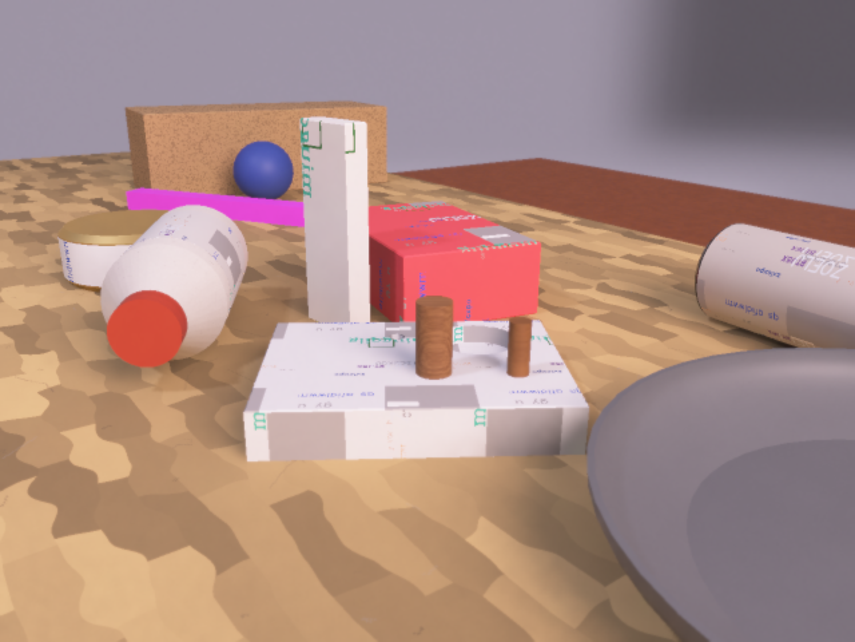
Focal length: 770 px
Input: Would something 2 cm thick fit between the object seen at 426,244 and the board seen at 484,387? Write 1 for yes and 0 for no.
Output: 1
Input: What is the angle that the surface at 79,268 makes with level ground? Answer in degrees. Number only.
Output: 90
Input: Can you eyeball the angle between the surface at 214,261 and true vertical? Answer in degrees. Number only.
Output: 37
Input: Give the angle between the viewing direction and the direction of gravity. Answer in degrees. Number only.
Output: 70
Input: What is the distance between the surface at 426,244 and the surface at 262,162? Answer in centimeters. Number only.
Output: 34
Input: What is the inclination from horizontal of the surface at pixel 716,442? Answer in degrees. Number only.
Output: 23
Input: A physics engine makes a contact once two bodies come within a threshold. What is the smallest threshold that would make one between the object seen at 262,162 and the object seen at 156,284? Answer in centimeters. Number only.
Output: 28
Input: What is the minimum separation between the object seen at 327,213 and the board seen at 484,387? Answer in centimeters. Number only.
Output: 3
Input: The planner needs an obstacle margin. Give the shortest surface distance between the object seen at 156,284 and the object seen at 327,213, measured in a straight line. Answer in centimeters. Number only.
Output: 3
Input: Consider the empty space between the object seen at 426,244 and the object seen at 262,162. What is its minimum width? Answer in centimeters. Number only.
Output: 23
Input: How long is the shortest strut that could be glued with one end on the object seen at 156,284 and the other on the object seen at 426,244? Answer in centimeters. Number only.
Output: 6
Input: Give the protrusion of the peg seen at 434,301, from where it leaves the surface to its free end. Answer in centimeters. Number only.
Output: 3
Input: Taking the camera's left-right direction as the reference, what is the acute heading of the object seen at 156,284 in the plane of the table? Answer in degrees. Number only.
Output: 84
